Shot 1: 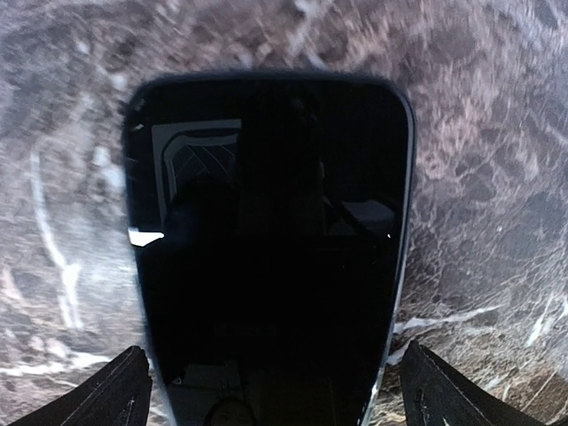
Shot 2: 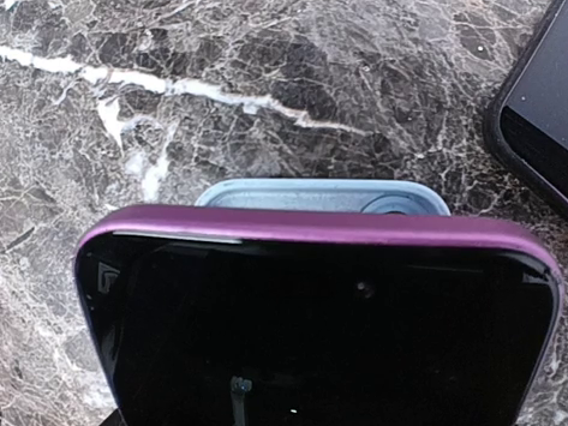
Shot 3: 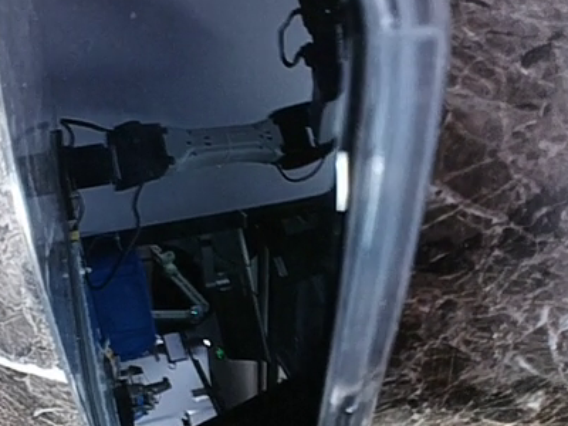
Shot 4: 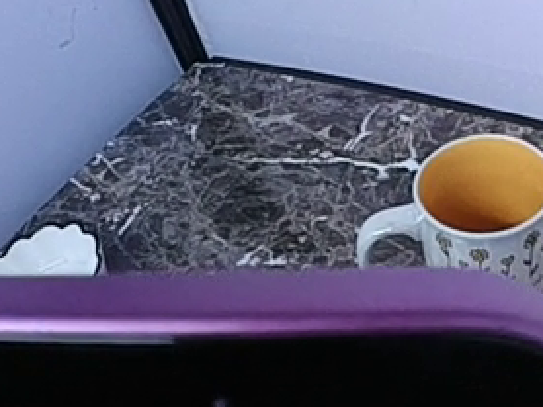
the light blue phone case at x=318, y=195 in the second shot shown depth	4.8 inches
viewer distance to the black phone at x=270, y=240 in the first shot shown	3.5 inches
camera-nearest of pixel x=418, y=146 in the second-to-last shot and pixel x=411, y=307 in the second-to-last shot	pixel x=418, y=146 in the second-to-last shot
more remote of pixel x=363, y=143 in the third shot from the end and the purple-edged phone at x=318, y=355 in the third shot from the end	pixel x=363, y=143 in the third shot from the end
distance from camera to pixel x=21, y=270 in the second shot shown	5.3 inches
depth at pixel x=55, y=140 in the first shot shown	3.3 inches
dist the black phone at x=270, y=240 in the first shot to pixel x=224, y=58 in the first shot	2.2 inches
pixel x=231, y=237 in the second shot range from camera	2.0 inches
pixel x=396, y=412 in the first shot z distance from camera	4.2 inches
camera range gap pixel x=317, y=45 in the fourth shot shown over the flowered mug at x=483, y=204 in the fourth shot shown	12.3 inches
